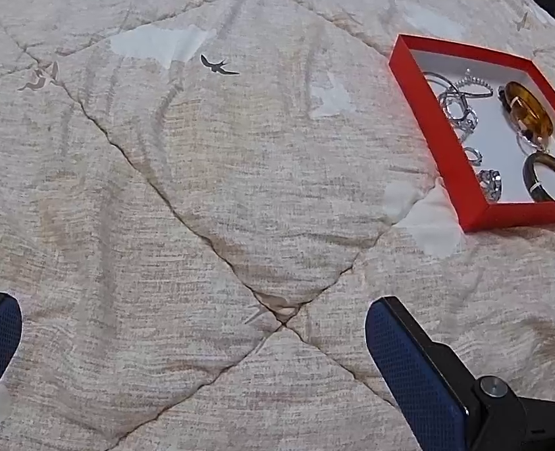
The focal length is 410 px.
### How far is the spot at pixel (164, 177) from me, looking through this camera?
roughly 26.1 cm

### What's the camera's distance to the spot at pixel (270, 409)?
roughly 19.9 cm

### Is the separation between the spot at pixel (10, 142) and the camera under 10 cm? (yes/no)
no

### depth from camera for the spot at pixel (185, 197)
roughly 25.6 cm

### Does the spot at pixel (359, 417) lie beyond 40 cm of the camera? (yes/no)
no

